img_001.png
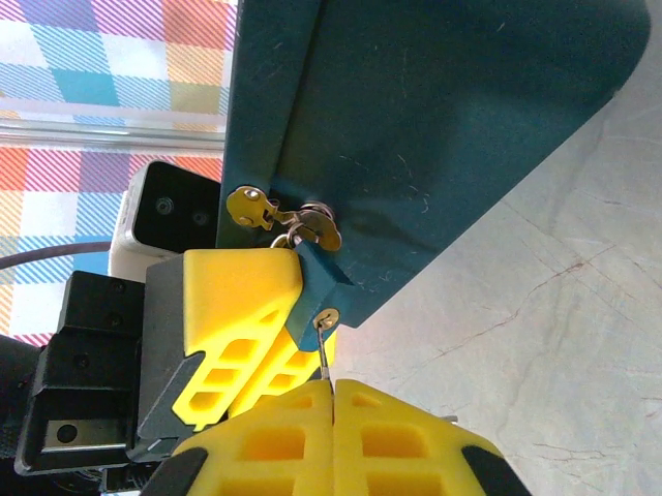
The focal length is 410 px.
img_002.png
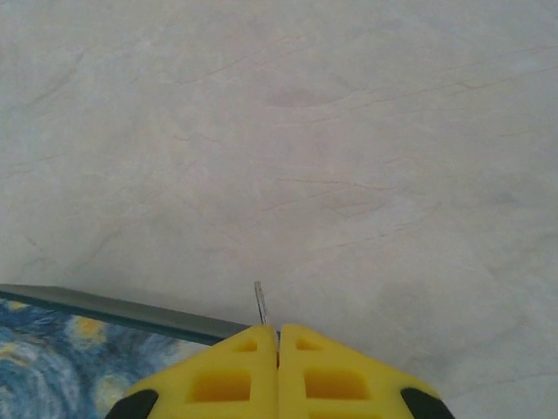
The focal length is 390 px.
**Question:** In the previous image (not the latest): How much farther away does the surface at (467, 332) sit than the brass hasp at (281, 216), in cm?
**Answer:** Depth difference is 7.4 centimetres.

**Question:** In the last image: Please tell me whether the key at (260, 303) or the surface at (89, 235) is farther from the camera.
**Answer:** I think the surface at (89, 235).

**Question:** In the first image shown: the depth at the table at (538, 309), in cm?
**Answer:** I'd say 15.7 centimetres.

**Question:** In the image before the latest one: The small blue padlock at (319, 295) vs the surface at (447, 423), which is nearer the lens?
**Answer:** Pretty sure it's the surface at (447, 423).

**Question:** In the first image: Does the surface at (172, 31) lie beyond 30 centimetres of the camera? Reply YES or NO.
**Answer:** YES

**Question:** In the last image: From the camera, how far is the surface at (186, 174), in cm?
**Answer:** Its depth is about 22.8 centimetres.

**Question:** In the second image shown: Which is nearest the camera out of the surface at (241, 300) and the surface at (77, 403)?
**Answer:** The surface at (77, 403) is nearer the lens.

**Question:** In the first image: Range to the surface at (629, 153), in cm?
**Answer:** Roughly 12.3 centimetres from the viewpoint.

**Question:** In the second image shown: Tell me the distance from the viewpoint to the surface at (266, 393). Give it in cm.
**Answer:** About 6.4 centimetres from the camera.

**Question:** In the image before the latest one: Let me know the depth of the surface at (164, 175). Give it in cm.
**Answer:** Around 19.0 centimetres.

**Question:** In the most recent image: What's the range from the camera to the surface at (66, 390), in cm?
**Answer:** Depth: 13.3 centimetres.

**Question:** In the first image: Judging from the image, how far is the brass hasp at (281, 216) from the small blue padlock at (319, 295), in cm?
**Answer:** Estimated: 2.9 centimetres.

